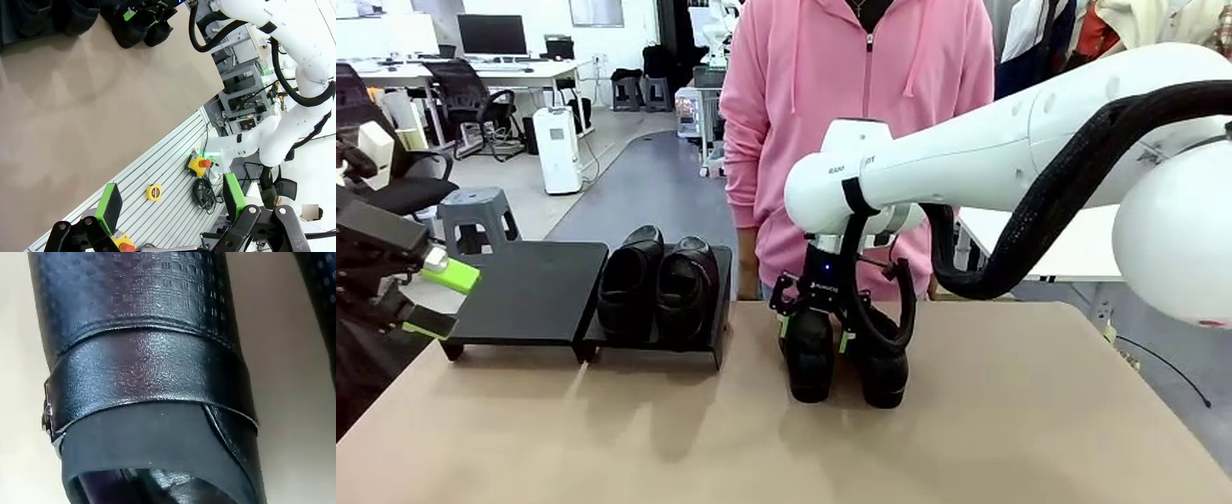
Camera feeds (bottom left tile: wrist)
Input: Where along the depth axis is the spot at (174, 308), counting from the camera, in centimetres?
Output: Looks like 11.7 centimetres.
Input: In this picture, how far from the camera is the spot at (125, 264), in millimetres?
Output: Roughly 119 millimetres.
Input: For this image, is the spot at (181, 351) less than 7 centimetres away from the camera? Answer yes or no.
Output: No
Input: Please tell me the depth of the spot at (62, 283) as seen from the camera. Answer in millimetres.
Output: It's roughly 126 millimetres from the lens.
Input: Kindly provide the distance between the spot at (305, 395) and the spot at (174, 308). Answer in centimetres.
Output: Somewhere around 10.4 centimetres.
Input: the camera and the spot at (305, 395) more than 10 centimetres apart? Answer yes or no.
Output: Yes
